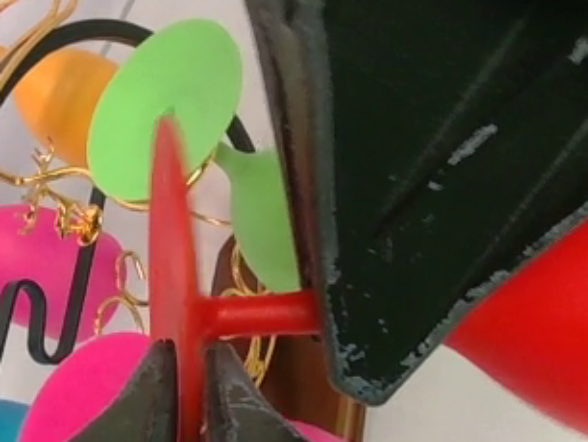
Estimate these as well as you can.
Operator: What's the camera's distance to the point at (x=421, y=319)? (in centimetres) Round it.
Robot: The point at (x=421, y=319) sits about 14 cm away.
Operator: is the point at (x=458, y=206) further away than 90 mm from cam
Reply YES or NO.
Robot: YES
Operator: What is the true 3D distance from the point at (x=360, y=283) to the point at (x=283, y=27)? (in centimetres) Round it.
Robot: approx 5 cm
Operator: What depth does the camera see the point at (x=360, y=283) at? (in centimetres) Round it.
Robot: 13 cm from the camera.
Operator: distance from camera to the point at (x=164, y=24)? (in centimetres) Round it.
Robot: Its depth is about 76 cm.
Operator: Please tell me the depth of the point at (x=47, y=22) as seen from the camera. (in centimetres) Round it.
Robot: I'd say 37 cm.
